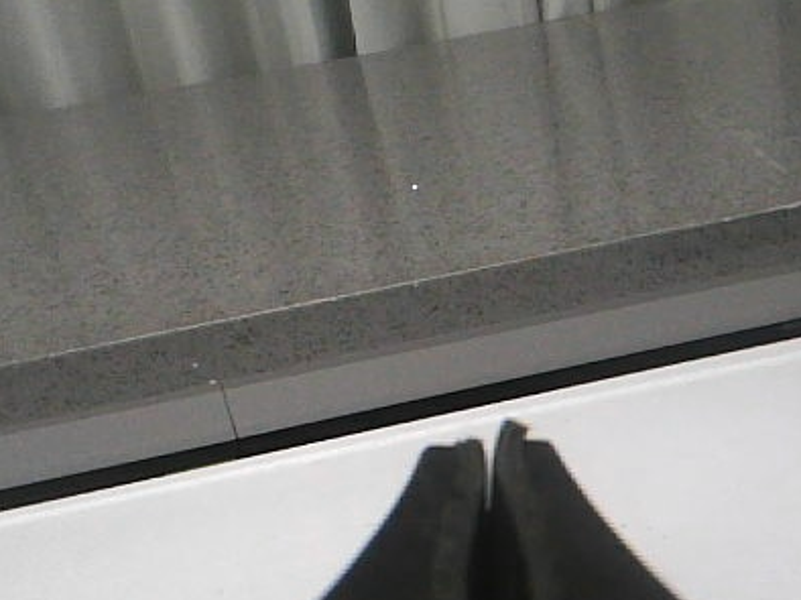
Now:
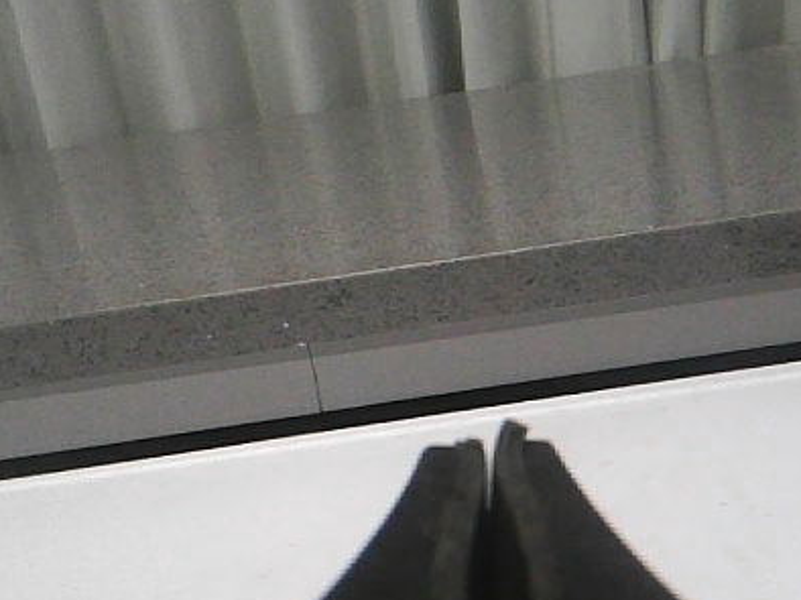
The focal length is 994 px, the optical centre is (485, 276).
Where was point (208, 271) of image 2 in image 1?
[110, 309]
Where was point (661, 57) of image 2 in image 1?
[552, 14]
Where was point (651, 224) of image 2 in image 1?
[549, 246]
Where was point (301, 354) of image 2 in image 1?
[213, 389]
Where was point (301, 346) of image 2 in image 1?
[212, 383]
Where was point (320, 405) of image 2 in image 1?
[235, 433]
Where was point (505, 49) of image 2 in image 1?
[395, 10]
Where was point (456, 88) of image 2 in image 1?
[347, 50]
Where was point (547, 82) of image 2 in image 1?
[441, 45]
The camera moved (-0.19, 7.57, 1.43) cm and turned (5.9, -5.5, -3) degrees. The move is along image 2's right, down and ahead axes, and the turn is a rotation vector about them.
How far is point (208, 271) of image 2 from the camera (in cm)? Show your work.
Same point in image 1: (110, 309)
Lens distortion: small
With the camera's turn undone = (110, 309) rotated by (-5.9, 5.5, 3) degrees = (209, 393)
Parallax in y = 393 - 271 = 122 px
Pixels from centre = 393 - 276 = 117 px
Depth = (focal length * move down - pixels from centre * move ahead) / parallax = (994 * 7.57 - 117 * 1.43) / 122 = (7524.58 - 167.31) / 122 = 7357.27 / 122 = 60.3 cm
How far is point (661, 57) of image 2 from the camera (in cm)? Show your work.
Same point in image 1: (552, 14)
Lens distortion: small
With the camera's turn undone = (552, 14) rotated by (-5.9, 5.5, 3) degrees = (657, 125)
Parallax in y = 125 - 57 = 68 px
Pixels from centre = 125 - 276 = -151 px
Depth = (focal length * move down - pixels from centre * move ahead) / parallax = (994 * 7.57 - (-151) * 1.43) / 68 = (7524.58 - (-215.93)) / 68 = 7740.51 / 68 = 113.8 cm
